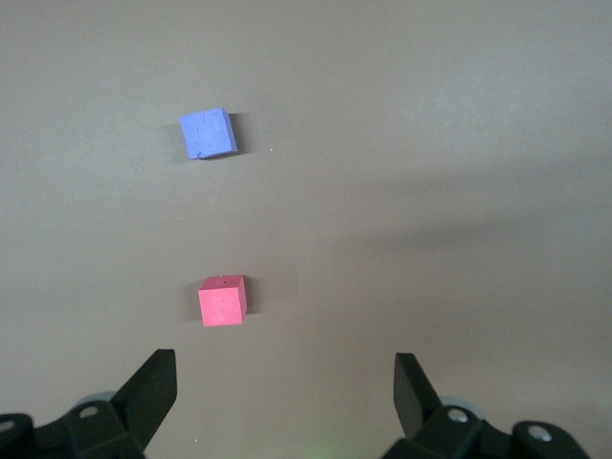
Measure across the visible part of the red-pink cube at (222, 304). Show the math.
Real size ≈ 7.5 cm
Endpoints: (220, 277), (224, 324)
Apparent size = √((224 - 220)² + (324 - 277)²) = 47 px
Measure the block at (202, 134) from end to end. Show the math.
Real size ≈ 6.6 cm
Endpoints: (184, 139), (231, 128)
Apparent size = √((231 - 184)² + (139 - 128)²) = 48 px
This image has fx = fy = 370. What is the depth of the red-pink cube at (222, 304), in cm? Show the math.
Distance from the camera = focal length · real size / apparent size = 370 · 7.5 / 47 = 59.0 cm
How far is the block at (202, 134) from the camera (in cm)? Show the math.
Distance from the camera = focal length · real size / apparent size = 370 · 6.6 / 48 = 50.9 cm
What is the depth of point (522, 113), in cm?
58.2
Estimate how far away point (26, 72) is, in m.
0.534
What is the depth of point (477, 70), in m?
0.567
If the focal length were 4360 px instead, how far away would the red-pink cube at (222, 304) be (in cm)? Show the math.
Distance from the camera = focal length · real size / apparent size = 4360 · 7.5 / 47 = 695.7 cm
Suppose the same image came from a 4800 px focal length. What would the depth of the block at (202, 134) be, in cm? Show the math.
Distance from the camera = focal length · real size / apparent size = 4800 · 6.6 / 48 = 660.0 cm
